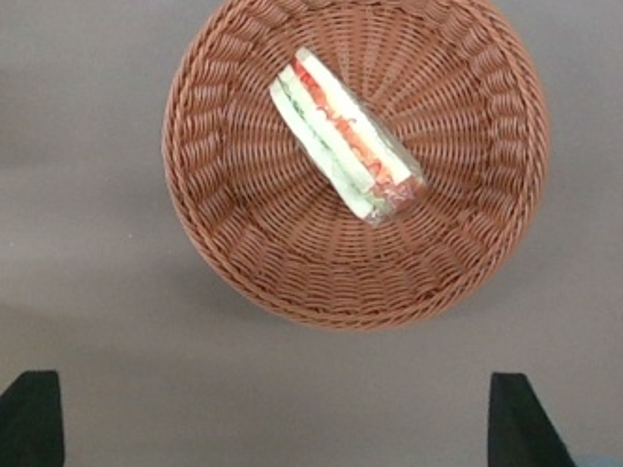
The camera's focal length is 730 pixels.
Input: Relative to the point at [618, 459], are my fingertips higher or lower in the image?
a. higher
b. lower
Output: a
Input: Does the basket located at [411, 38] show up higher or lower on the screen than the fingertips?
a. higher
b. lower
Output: a
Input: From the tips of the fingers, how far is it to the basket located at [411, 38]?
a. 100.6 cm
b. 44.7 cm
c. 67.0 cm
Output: b
